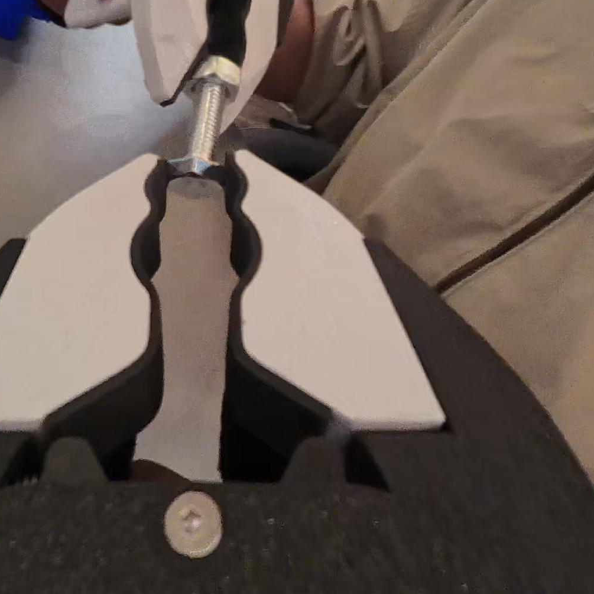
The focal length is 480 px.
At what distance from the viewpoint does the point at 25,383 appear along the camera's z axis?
0.07 m

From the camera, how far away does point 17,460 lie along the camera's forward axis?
5.9cm

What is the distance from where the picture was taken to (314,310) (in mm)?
83

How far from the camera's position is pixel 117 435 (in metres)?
0.07

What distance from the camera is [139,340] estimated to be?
2.87 inches

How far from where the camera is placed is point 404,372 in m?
0.08

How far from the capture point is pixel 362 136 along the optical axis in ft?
1.22

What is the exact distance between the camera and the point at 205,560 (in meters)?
0.05

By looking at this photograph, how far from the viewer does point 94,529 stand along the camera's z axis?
5.2 centimetres
